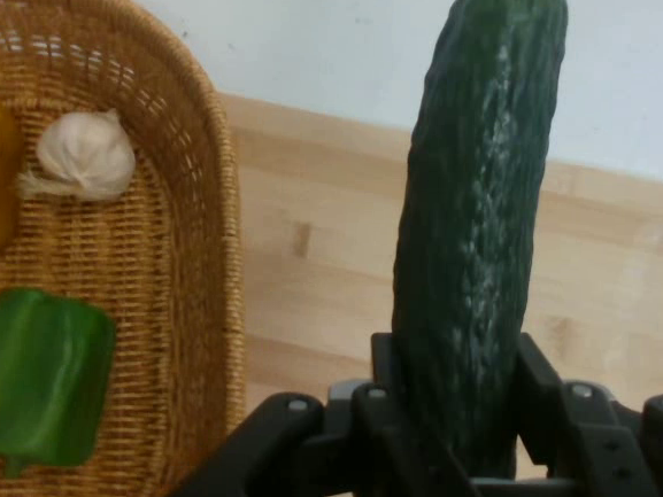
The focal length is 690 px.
Pick the farther one: pixel (462, 208) or pixel (205, 12).
Answer:
Pixel (205, 12)
Out of pixel (144, 439) and pixel (292, 484), which one is the farther away?
Answer:
Pixel (144, 439)
Give me the depth of the garlic bulb near (85, 153). Answer in cm.
Answer:
~36.4 cm
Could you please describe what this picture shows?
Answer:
A black gripper holds a dark green cucumber over a light wooden surface, beside a wicker basket containing a garlic bulb, a green pepper and a partly visible orange item.
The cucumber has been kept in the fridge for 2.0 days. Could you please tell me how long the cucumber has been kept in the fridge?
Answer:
2.0 days
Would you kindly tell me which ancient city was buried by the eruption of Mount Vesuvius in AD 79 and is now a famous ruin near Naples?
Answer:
The city was Pompeii.
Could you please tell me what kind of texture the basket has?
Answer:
A woven wicker texture
How much distance separates the camera from the green pepper near (32, 378) (cm)?
Answer:
~32.5 cm
